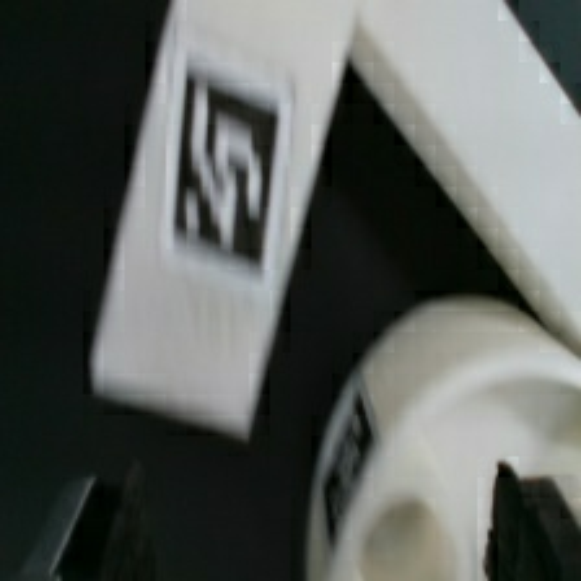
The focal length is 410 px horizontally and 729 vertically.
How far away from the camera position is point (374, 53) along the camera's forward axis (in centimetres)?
9.3

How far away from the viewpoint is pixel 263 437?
0.130 m

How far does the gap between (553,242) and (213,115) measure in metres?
0.078

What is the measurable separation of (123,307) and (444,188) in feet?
0.290

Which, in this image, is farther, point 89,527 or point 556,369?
point 556,369

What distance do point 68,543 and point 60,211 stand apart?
74mm

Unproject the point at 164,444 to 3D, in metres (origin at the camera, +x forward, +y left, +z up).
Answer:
(0.130, 0.041, -0.028)

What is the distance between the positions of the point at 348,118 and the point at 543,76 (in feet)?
0.160

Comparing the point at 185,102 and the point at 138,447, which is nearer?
the point at 185,102

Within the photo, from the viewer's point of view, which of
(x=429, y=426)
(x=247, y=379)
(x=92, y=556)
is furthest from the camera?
(x=429, y=426)

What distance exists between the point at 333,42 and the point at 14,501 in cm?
12.8

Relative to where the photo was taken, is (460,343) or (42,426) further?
(42,426)

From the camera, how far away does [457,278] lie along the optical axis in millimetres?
125

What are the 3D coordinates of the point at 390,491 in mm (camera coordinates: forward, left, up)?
(101, -24, -29)

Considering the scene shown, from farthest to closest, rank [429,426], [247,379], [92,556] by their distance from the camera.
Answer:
1. [429,426]
2. [247,379]
3. [92,556]

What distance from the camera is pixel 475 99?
0.297 feet

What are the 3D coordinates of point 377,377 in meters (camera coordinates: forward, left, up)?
(0.117, -0.024, -0.015)

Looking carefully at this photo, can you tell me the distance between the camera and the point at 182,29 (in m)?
0.084

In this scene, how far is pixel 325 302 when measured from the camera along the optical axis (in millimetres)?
126

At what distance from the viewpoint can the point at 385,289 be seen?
4.93 inches

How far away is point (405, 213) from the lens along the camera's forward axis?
0.403ft

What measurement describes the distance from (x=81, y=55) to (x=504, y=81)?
0.111 metres

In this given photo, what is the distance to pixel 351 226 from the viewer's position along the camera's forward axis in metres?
0.123
